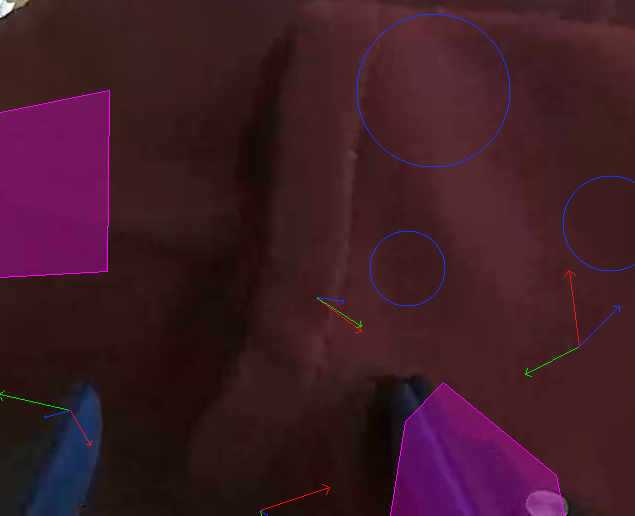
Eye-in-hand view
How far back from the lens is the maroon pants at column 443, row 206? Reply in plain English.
It's roughly 122 mm from the lens.
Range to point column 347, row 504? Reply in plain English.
That's 119 mm.
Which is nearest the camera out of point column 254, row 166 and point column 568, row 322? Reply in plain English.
Point column 568, row 322 is the nearer one.
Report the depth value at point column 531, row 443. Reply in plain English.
Point column 531, row 443 sits about 109 mm away.
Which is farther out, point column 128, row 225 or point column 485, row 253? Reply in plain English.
Farther: point column 128, row 225
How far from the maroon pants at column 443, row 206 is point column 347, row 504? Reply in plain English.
Somewhere around 65 mm.
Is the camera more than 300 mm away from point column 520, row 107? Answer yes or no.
No
